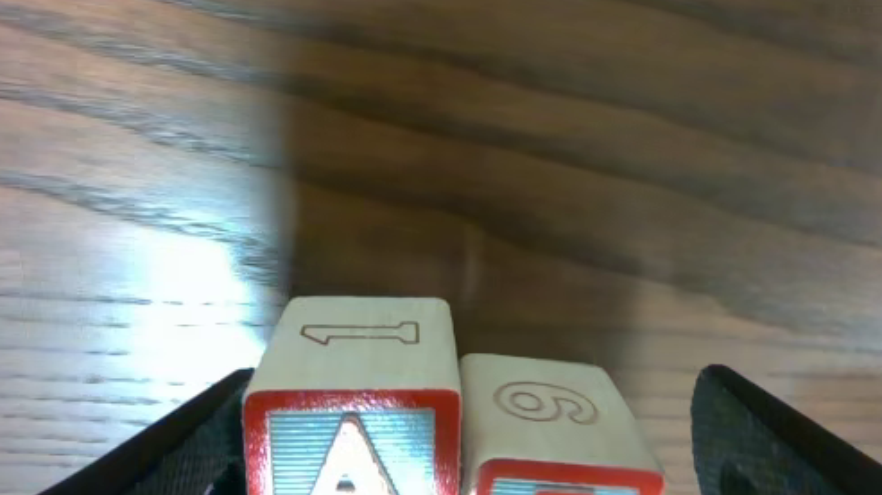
Query: Should the jaws be shifted right to match up with the block seen at (354, 433)?
Result: no
Query: Let me know the depth of the block seen at (354, 433).
Result: 0.076 meters
